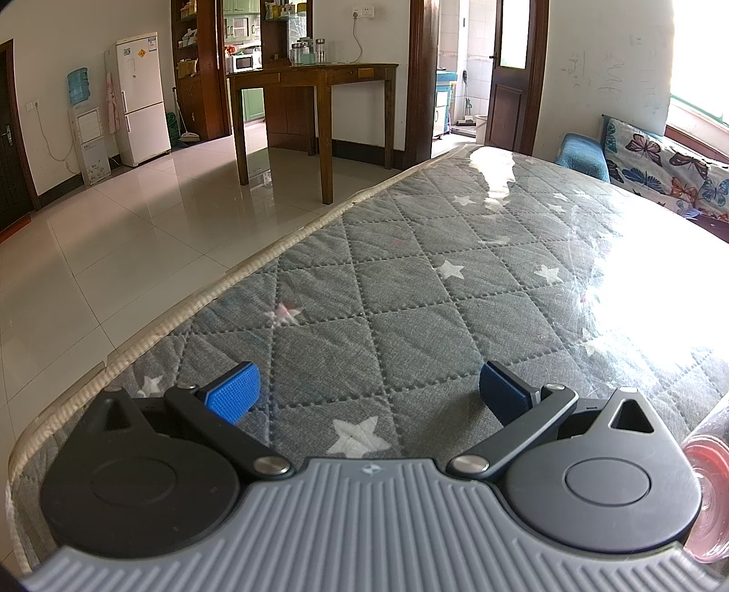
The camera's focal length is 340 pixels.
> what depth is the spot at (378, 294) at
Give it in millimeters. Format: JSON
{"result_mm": 222}
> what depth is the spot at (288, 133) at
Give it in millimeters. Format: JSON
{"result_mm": 2875}
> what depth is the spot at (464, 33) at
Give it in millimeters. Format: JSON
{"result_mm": 3345}
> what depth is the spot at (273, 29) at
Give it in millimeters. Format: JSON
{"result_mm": 2471}
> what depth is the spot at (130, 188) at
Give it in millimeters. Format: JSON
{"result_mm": 2446}
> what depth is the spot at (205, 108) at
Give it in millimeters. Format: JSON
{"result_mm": 3289}
